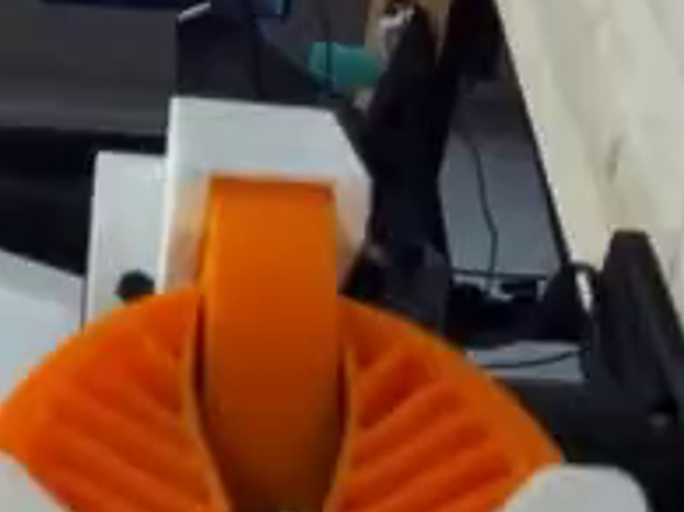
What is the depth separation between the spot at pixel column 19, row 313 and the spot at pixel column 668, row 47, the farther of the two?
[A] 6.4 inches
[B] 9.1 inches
A

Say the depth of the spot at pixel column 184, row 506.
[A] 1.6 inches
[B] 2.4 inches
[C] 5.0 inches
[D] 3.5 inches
C

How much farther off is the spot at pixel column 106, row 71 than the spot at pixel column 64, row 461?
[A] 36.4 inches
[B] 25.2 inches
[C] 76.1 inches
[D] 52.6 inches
C

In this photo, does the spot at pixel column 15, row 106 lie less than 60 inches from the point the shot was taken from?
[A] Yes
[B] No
B

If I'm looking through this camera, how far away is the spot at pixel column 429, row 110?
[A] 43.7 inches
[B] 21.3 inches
A

